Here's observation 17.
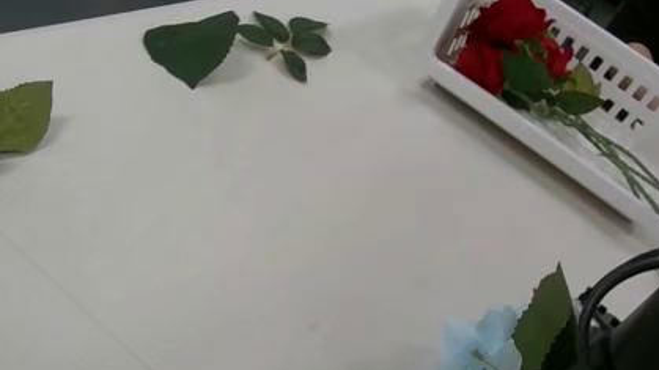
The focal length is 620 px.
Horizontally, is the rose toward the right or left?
right
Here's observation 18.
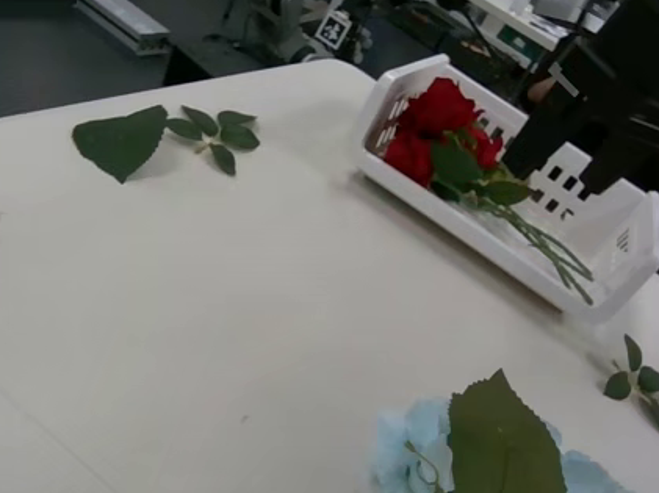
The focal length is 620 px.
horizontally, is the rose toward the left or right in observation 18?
right
